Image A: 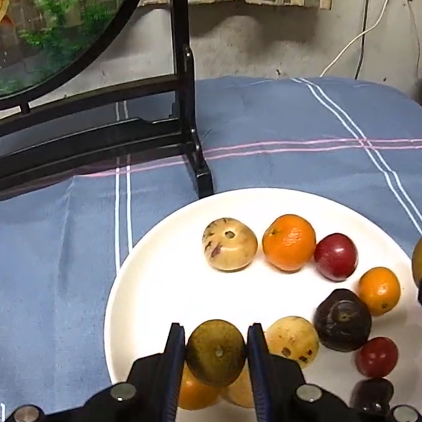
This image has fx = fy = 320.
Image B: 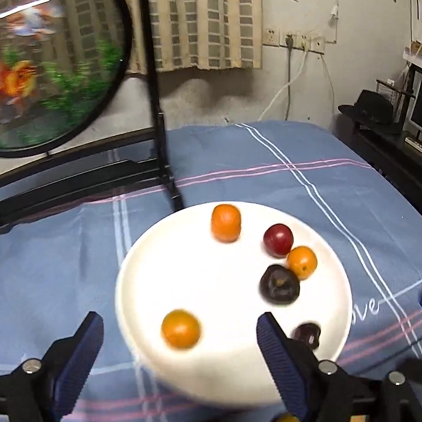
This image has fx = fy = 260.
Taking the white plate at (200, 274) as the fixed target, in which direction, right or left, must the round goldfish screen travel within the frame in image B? right
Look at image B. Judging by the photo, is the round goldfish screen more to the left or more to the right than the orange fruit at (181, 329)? left
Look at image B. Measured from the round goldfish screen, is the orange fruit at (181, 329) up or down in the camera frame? down
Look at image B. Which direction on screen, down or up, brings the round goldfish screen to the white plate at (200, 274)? down
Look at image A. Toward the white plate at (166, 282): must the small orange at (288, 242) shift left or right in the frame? left
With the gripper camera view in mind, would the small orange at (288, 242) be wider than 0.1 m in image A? No.
